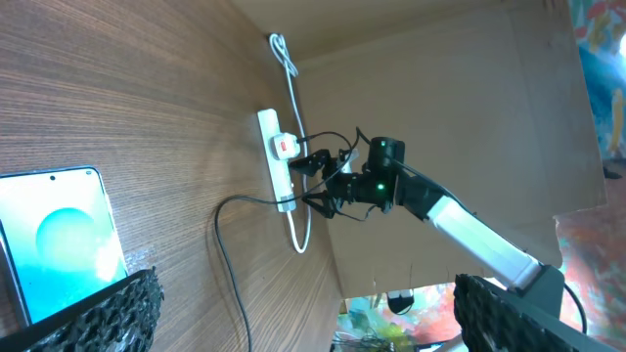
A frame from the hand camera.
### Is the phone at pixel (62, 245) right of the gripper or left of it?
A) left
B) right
A

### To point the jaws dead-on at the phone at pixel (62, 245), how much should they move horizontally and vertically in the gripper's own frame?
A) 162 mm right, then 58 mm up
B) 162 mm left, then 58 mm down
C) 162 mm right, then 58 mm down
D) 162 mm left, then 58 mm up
B

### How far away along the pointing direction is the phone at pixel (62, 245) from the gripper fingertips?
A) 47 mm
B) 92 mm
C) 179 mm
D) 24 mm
B

